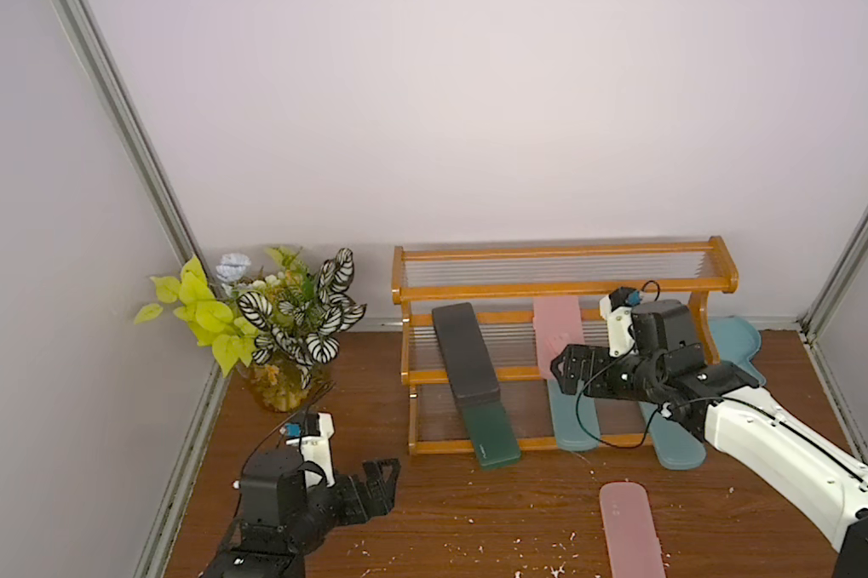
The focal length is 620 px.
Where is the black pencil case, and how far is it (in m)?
(474, 377), 0.942 m
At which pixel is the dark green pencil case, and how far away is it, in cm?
(494, 439), 103.0 cm
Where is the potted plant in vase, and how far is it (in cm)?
(273, 326), 88.0 cm
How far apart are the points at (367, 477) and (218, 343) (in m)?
0.34
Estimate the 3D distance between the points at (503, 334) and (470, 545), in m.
0.33
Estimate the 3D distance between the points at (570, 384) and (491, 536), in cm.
29.4
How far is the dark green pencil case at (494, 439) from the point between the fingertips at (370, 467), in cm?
25.9
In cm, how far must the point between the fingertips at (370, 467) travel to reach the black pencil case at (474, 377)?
21.2
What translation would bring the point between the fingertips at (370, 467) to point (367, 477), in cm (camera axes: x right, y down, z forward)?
1.2, -0.2, -9.0
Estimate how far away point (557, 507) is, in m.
0.98
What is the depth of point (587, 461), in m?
1.03
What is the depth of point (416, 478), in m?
1.02
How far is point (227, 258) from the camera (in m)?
0.96
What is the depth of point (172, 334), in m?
0.92
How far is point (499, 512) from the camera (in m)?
0.97
